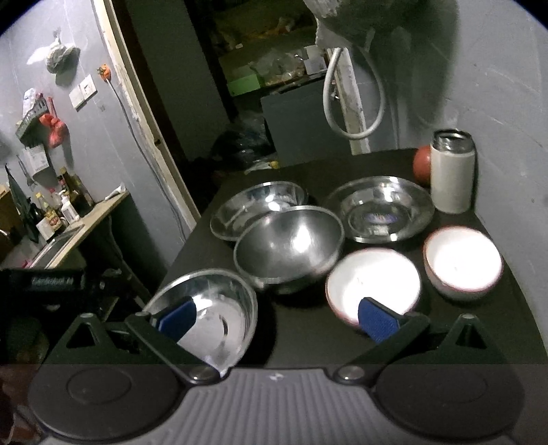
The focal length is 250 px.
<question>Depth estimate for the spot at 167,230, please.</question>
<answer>107.8 cm from the camera.</answer>
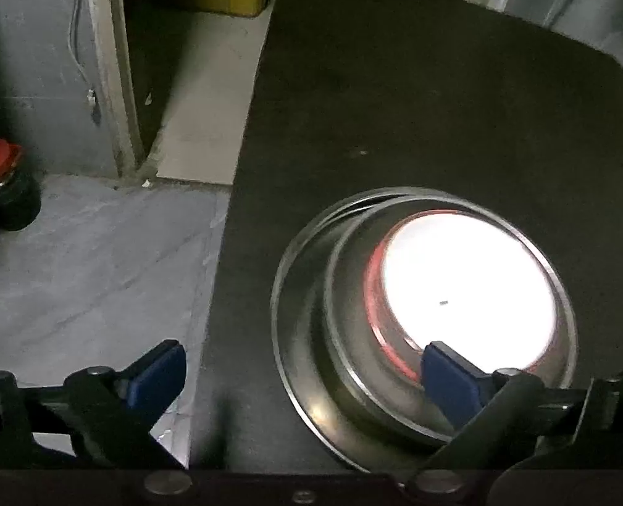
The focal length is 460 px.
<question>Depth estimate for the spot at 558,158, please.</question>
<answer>35.5 cm from the camera.</answer>
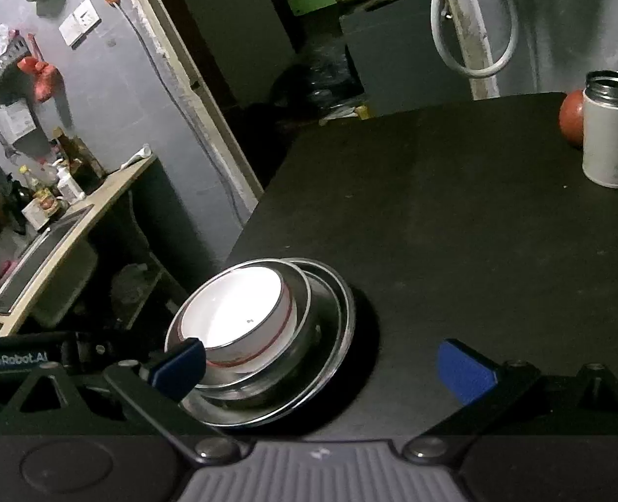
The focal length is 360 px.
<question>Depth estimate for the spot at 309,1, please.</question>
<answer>157.9 cm from the camera.</answer>
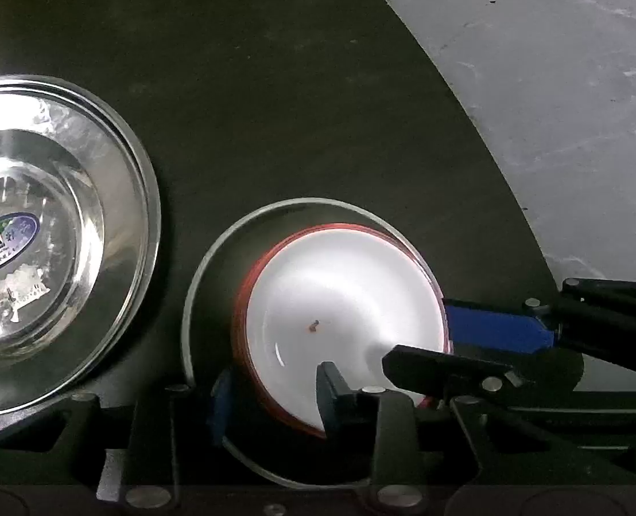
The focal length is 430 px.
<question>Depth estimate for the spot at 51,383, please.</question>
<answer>13.4 cm from the camera.</answer>
